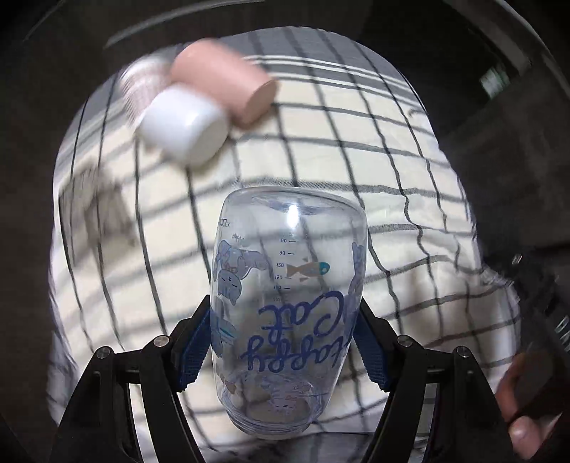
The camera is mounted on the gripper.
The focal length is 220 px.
Q1. From the camera, how far is the white cup at column 184, row 123? [centimeters]
A1. Roughly 14.4 centimetres

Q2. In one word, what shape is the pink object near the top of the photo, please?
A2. Cylindrical.

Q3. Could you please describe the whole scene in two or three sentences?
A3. A clear container with blue lettering and cartoon pictures is between two black gripper fingers. Beneath it is a pale cloth with a dark grid pattern, on which a pink cup-like object, whitish ones and a blurry clear one can be seen. The surroundings are dark, and part of a hand shows at the lower right.

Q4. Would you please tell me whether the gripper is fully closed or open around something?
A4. Open, around a clear container.

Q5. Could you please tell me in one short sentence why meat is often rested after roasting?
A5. Resting helps the meat keep its juices when it is cut.

Q6. Is it the case that pixel column 133, row 210 is closer to the camera than the pink cup at column 221, row 80? (Y/N)
A6. N

Q7. how far away is pixel column 156, row 118 from the camera in this shot
[centimeters]
A7. Roughly 14.1 centimetres

